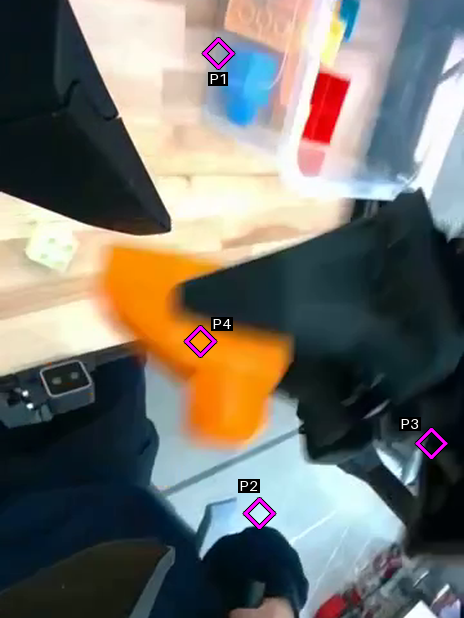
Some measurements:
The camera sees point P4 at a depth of 0.123 metres.
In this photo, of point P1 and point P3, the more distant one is point P1.
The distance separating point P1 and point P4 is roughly 0.343 metres.
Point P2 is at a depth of 3.076 metres.
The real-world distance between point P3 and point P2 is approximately 3.296 metres.
